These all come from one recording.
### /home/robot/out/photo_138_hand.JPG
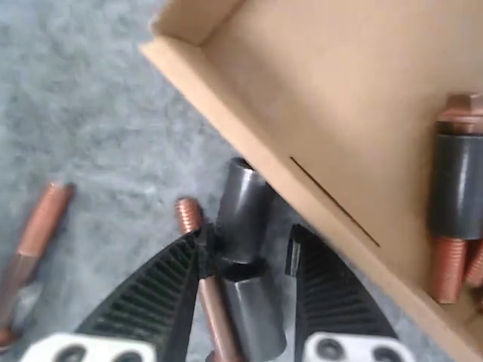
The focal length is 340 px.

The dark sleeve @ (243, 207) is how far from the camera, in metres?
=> 0.131
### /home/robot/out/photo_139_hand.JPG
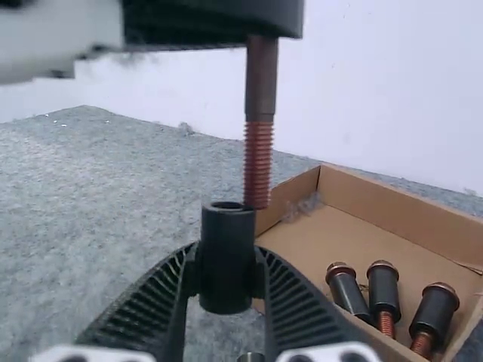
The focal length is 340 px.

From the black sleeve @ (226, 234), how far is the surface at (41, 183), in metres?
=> 0.382
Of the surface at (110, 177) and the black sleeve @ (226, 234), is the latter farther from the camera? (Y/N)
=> N
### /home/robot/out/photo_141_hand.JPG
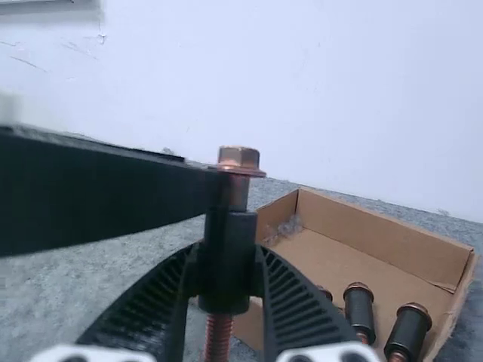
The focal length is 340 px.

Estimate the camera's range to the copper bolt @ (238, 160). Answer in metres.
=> 0.123
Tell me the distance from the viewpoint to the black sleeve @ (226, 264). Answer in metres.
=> 0.117
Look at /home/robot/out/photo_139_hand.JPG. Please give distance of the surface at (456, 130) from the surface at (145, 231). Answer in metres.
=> 0.362
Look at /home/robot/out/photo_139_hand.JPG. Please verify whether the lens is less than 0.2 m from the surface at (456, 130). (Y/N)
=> N
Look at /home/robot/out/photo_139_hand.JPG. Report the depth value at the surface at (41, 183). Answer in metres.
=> 0.414
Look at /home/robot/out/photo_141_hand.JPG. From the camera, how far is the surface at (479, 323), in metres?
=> 0.256
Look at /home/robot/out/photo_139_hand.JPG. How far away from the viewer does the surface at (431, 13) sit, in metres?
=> 0.357
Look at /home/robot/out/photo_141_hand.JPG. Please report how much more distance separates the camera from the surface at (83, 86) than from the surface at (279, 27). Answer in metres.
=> 0.208
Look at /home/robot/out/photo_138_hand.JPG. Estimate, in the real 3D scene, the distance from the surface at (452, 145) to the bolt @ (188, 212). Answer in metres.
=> 0.100
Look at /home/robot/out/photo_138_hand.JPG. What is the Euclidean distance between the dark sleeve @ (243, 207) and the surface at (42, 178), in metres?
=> 0.093
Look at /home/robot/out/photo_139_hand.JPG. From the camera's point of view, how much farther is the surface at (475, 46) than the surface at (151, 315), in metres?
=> 0.260
